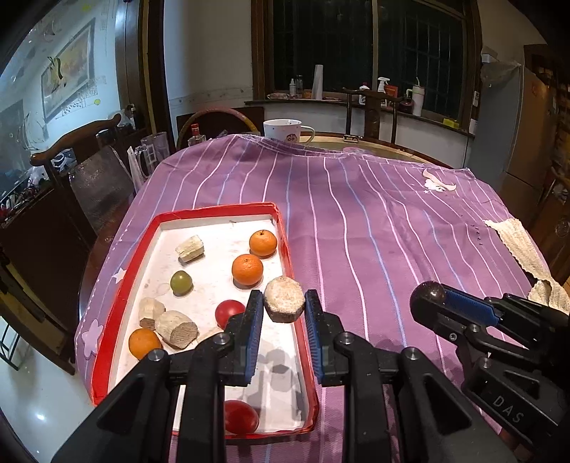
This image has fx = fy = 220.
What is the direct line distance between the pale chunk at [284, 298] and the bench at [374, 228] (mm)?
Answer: About 262 mm.
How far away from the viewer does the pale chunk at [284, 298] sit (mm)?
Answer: About 112 mm.
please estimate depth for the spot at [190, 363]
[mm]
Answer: Looks like 67 mm.
